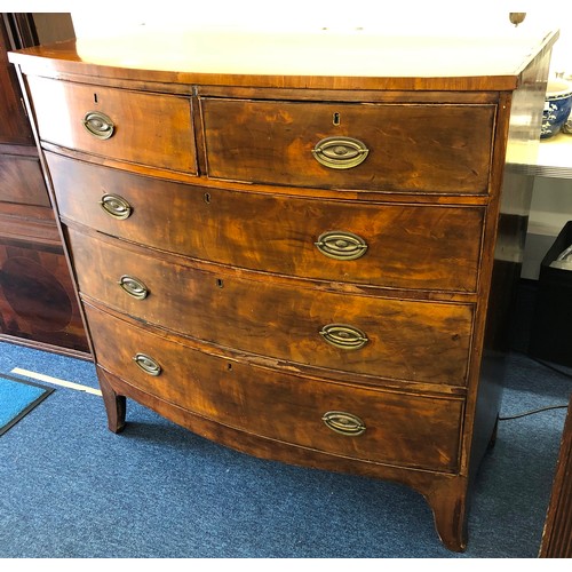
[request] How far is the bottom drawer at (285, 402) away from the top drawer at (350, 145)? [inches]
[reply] About 25 in apart.
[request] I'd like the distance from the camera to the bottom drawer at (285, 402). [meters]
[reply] Maybe 2.14 m.
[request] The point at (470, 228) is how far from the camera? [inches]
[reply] I'd estimate 71 in.
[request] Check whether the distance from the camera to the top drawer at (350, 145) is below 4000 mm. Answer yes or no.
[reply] yes
